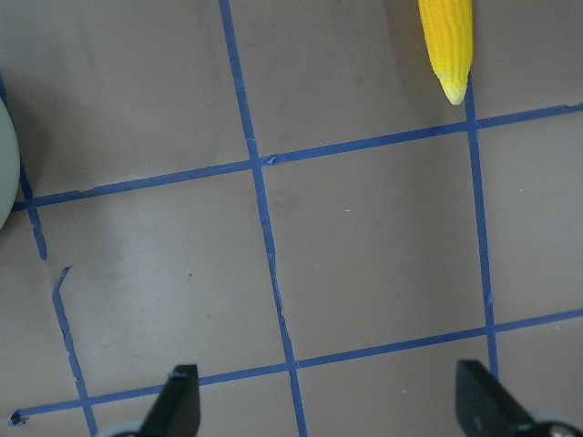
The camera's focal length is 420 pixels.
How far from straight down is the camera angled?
About 11 deg.
